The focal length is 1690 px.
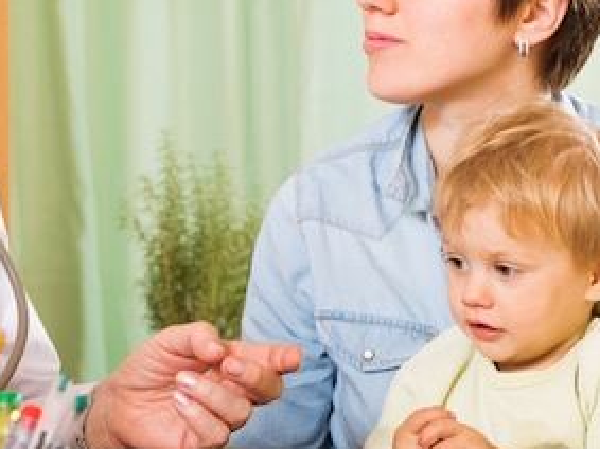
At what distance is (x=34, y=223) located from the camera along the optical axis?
3750mm

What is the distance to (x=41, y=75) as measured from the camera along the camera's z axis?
3733 millimetres

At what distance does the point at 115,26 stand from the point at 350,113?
0.56m

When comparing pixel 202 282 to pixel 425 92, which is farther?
pixel 202 282

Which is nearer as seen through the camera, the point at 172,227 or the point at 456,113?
the point at 456,113

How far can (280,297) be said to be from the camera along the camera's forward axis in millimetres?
1805

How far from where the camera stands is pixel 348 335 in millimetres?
1748

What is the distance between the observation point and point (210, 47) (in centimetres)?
375

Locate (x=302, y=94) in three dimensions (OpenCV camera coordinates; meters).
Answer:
(0.00, -0.29, 3.69)

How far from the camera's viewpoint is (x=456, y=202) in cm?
160

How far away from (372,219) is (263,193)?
1.93m

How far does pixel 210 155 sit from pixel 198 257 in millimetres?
293

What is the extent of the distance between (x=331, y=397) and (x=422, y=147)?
284 mm

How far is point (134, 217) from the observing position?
3.71 meters

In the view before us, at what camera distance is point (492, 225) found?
62.1 inches

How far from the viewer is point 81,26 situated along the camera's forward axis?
372cm

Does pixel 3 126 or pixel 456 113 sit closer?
pixel 456 113

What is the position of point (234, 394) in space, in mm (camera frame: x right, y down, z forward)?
(-53, 136, 1352)

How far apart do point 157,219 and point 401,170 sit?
185 centimetres

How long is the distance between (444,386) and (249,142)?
2143mm

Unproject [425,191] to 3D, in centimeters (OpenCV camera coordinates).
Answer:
(13, -3, 178)
